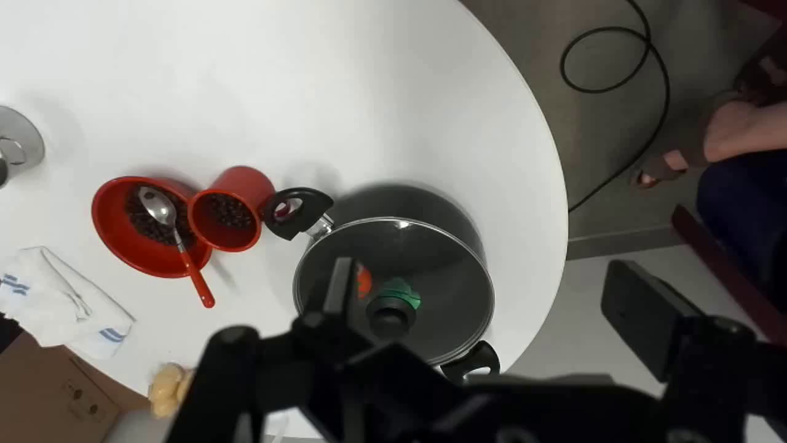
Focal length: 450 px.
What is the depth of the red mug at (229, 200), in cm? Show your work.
True size ≈ 10.9 cm
Endpoints: (215, 247), (241, 166)
Apparent size = sqrt((241 - 215)^2 + (247 - 166)^2) = 85 px
Distance = focal length * true size / apparent size = 450 * 10.9 / 85 = 57.7 cm
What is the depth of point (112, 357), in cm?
83.8
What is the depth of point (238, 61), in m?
0.52
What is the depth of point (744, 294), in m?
1.29
